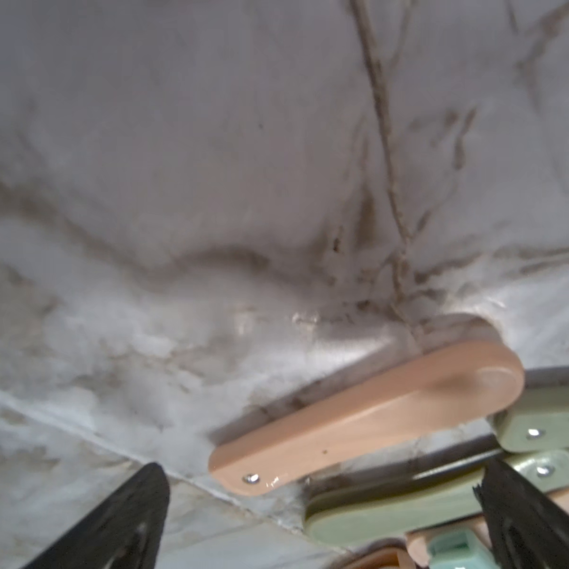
To center the pink knife on the gripper's axis, what sideways and vertical motion is required?
right 0.012 m / up 0.017 m
